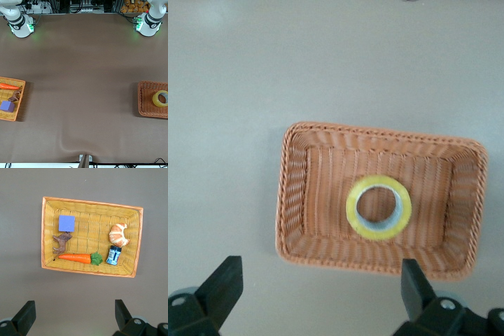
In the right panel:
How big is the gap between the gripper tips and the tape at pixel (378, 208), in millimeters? roughly 365 mm
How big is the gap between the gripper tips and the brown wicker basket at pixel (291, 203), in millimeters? roughly 333 mm
